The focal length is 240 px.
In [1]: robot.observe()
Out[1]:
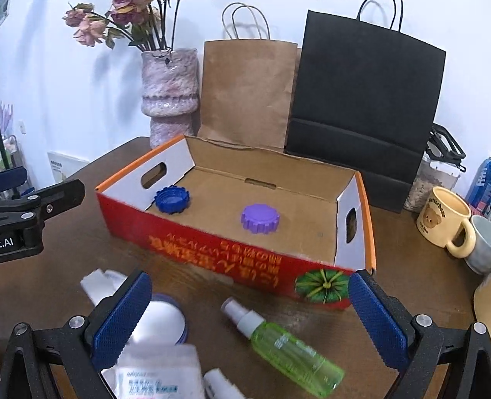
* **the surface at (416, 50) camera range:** 24.8 centimeters
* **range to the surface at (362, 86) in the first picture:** 31.8 centimeters
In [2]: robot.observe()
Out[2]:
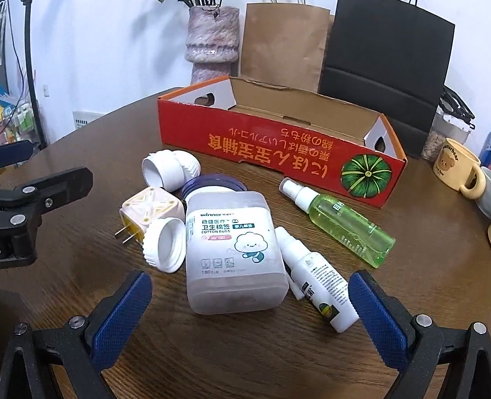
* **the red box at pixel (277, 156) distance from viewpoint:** 27.4 centimeters
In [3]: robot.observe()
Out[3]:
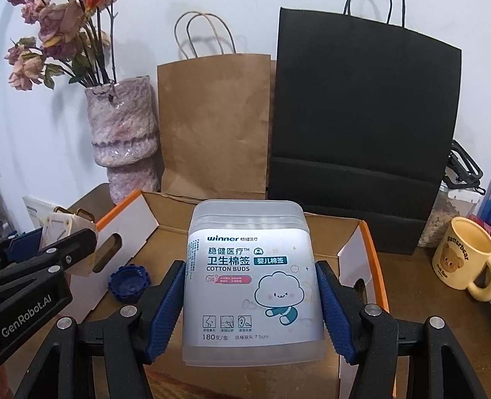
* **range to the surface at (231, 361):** 7.4 centimeters
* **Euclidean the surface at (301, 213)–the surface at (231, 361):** 8.1 centimeters
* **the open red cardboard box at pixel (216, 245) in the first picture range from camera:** 22.1 centimeters
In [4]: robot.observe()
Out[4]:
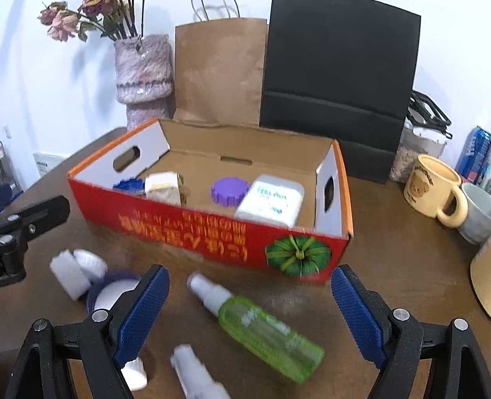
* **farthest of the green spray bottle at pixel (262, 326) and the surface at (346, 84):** the surface at (346, 84)
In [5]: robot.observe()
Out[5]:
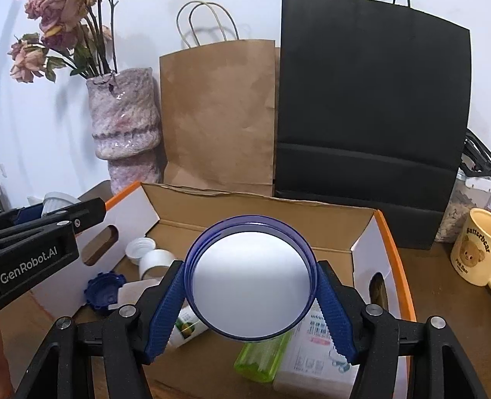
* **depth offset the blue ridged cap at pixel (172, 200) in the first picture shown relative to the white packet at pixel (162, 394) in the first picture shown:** 22.5 centimeters
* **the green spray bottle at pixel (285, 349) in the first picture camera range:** 16.2 centimeters
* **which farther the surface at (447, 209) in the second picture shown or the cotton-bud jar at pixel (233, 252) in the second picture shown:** the surface at (447, 209) in the second picture shown
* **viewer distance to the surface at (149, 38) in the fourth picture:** 35.8 centimeters
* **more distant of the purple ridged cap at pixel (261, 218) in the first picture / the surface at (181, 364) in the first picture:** the purple ridged cap at pixel (261, 218) in the first picture
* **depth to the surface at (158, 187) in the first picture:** 36.3 centimeters
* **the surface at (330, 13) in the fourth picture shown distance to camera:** 26.5 centimeters
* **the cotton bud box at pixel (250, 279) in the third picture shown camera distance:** 9.5 centimeters
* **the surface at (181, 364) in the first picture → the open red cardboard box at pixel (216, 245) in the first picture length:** 11.6 centimeters
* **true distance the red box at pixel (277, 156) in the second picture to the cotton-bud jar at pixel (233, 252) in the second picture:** 16.3 centimeters
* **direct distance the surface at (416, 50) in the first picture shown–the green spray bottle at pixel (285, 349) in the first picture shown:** 44.6 centimeters
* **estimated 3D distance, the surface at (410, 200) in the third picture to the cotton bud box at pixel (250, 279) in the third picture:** 29.6 centimeters
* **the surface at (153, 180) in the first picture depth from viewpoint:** 36.4 centimeters
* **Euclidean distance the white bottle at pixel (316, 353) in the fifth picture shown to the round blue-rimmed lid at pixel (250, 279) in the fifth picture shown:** 8.1 centimeters
